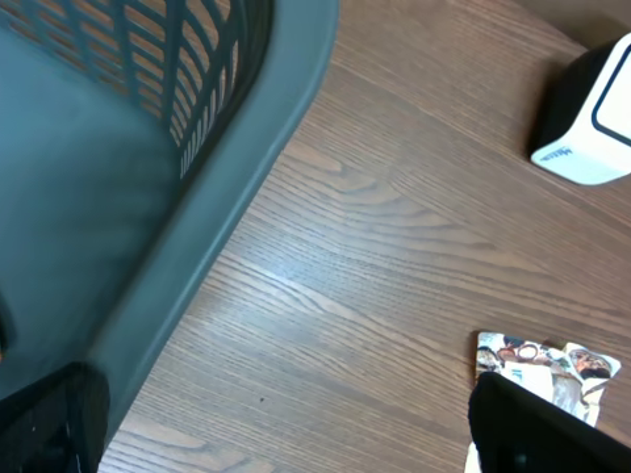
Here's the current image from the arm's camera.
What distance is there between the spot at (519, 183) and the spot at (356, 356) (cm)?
25.6 cm
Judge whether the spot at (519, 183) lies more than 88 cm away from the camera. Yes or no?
no
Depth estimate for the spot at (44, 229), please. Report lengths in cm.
31.6 cm
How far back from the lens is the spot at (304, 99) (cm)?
11.3 cm
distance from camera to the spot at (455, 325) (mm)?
446 mm
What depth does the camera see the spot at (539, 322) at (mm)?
474 mm
